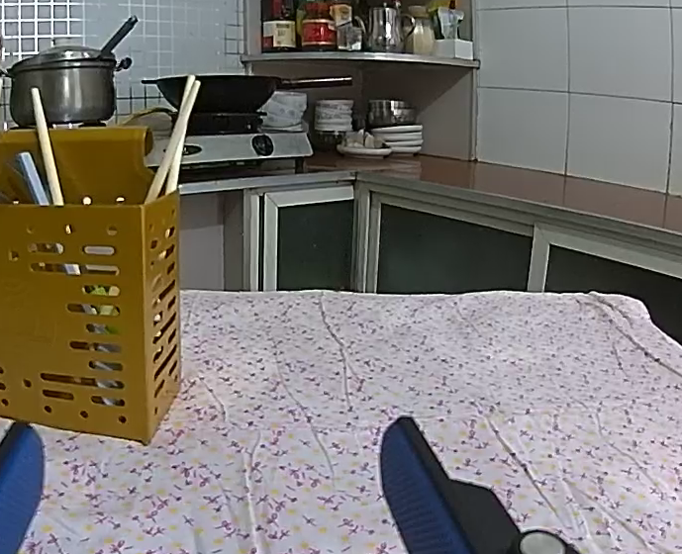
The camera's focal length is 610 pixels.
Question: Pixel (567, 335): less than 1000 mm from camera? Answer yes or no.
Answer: Yes.

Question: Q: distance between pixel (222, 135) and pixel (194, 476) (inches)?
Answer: Roughly 45.1 in in a straight line.

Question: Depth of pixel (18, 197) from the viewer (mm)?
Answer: About 351 mm.

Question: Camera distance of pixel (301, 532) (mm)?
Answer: The depth is 251 mm.

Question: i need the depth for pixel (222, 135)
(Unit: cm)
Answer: 133.2 cm, roughly.

